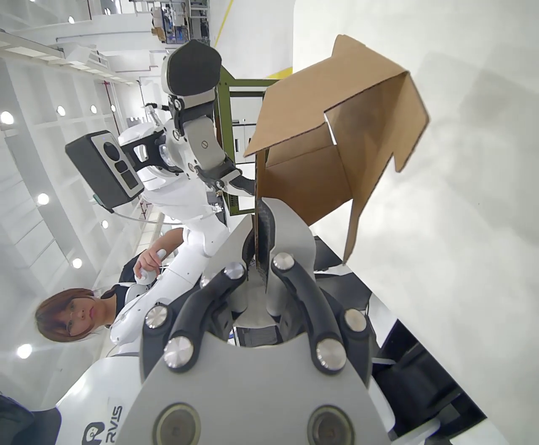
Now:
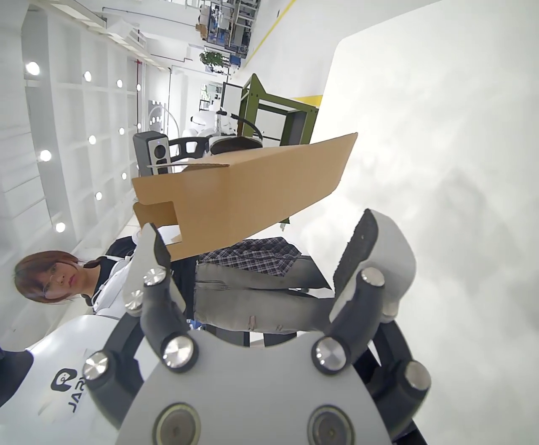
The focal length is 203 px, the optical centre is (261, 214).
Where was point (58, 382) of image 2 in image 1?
[88, 439]
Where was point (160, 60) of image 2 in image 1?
[126, 76]
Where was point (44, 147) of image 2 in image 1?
[39, 191]
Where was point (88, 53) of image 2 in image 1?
[55, 88]
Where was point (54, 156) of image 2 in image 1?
[52, 197]
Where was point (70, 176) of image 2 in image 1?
[72, 213]
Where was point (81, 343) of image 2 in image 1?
[105, 391]
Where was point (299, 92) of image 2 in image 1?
[270, 70]
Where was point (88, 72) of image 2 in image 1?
[60, 106]
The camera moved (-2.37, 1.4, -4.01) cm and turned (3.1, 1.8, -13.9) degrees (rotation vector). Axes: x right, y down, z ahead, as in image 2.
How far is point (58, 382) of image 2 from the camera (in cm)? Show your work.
In image 1: (88, 439)
Lens distortion: too large to triangulate
Depth ≈ 25.3 cm
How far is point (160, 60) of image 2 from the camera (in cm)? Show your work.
In image 1: (126, 76)
Lens distortion: too large to triangulate
Depth ≈ 551.1 cm
